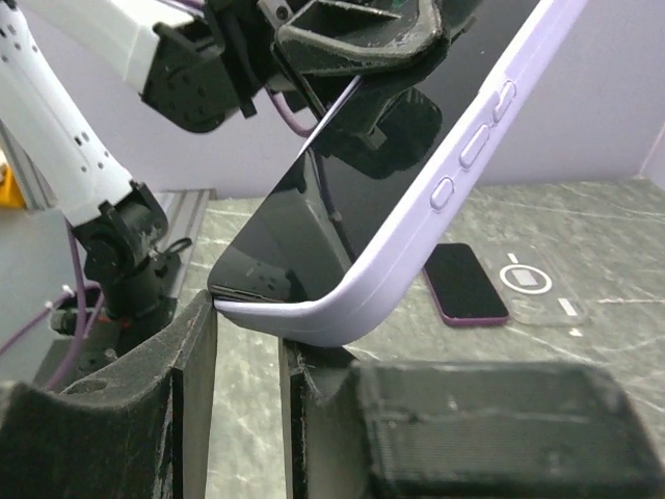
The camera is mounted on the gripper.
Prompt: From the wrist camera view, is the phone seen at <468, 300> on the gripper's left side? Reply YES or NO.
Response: NO

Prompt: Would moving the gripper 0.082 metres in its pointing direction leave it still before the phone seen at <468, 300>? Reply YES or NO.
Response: YES

